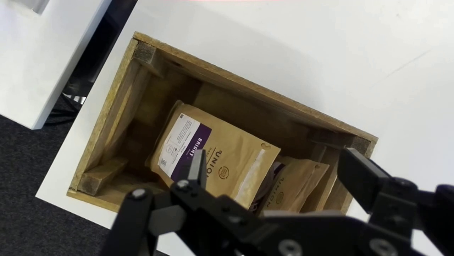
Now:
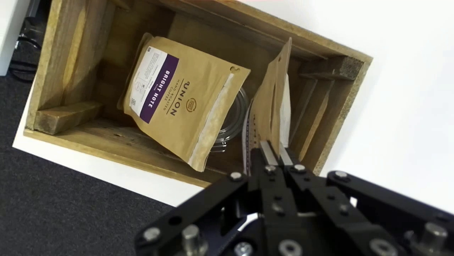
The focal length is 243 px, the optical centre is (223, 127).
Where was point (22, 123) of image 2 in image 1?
[48, 173]
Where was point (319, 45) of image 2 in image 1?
[333, 125]
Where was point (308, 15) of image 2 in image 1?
[316, 89]
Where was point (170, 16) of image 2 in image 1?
[197, 84]
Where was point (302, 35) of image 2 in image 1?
[319, 117]
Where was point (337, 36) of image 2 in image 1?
[341, 107]
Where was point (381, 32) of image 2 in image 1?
[378, 106]
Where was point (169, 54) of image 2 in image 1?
[201, 123]
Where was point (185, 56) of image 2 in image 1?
[218, 128]
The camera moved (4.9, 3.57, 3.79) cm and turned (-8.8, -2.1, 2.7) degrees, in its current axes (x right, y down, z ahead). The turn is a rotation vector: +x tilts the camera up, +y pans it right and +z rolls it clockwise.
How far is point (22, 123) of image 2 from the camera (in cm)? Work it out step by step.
In image 1: (48, 173)
Lens distortion: small
Corrected for the turn = (48, 173) rotated by (8.8, 2.1, -2.7) degrees = (66, 142)
Shift in x = 66 - 22 = 44 px
Pixels from centre = 66 - 223 = -157 px
Depth = (focal length × move right - pixels from centre × move ahead) / shift = (243 × 4.9 - (-157) × 3.79) / 44 = (1190.7 - (-595.03)) / 44 = 1785.73 / 44 = 40.6 cm
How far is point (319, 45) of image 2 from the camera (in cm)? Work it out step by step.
In image 1: (333, 125)
Lens distortion: small
Corrected for the turn = (333, 125) rotated by (8.8, 2.1, -2.7) degrees = (345, 81)
Shift in y = 81 - 45 = 36 px
Pixels from centre = 81 - 127 = -46 px
Depth = (focal length × move down - pixels from centre × move ahead) / shift = (243 × 3.57 - (-46) × 3.79) / 36 = (867.51 - (-174.34)) / 36 = 1041.85 / 36 = 28.9 cm
